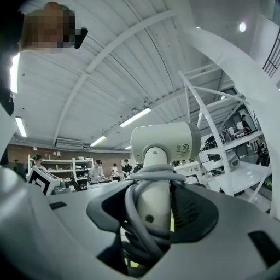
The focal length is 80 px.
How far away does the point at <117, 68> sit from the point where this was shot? ~4.6 feet
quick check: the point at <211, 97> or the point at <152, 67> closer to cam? the point at <211, 97>
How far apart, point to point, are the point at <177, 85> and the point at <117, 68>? ~5.4 feet
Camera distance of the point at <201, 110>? ~2.2 feet
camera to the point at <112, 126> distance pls ~11.7 feet
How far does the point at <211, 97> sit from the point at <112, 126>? ~11.5 feet
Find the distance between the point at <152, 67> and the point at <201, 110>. ~5.1 feet
